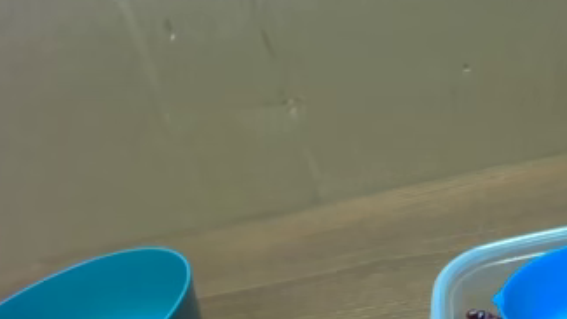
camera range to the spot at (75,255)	0.762 m.
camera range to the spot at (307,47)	0.601 m.
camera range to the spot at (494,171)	0.580 m.
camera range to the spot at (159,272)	0.408 m.
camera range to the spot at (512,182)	0.544 m.
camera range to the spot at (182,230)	0.721 m.
